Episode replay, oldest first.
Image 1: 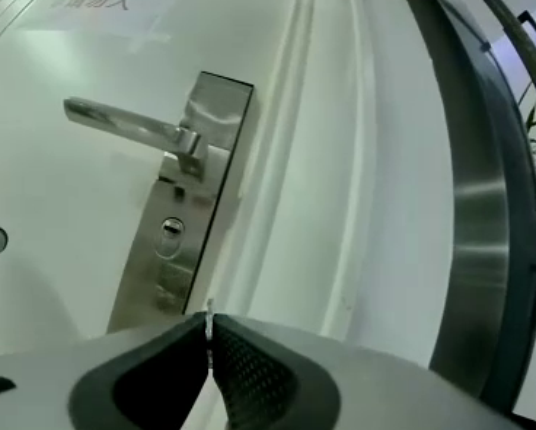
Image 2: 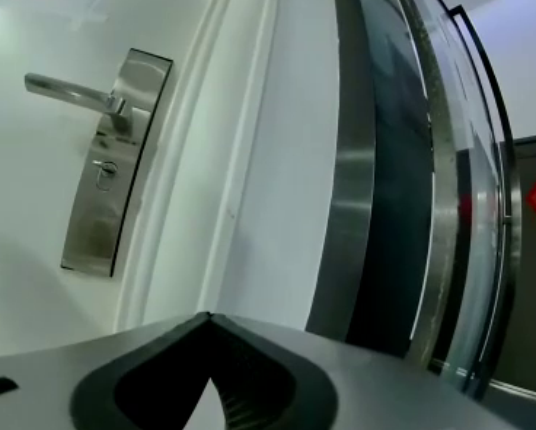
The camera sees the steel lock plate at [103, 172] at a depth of 22 cm.
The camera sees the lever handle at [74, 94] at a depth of 16 cm.
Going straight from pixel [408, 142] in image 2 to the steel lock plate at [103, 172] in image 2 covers 49 cm.
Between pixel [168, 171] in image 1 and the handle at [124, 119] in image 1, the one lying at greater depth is pixel [168, 171] in image 1.
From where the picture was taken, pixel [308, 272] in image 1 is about 18 cm away.
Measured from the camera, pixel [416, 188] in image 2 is 36 cm away.
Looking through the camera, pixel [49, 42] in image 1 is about 17 cm away.
